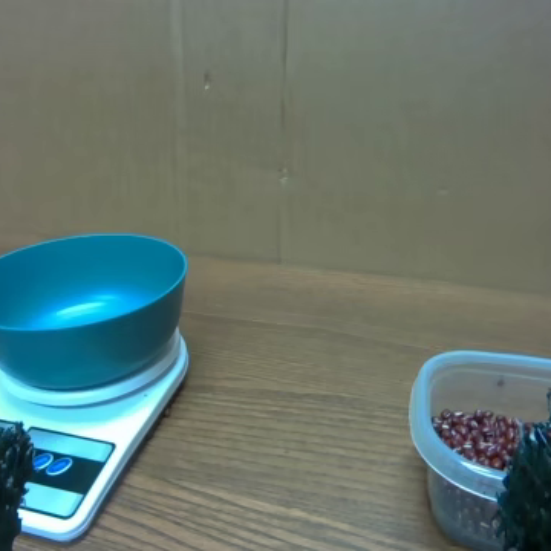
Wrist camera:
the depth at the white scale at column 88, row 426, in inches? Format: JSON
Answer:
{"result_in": 13.5}
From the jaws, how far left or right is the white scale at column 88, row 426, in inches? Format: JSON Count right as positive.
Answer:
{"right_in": -5.1}
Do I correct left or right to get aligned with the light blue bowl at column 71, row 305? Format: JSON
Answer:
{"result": "left"}
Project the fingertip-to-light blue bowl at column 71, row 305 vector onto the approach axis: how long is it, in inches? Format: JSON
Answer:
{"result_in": 12.7}
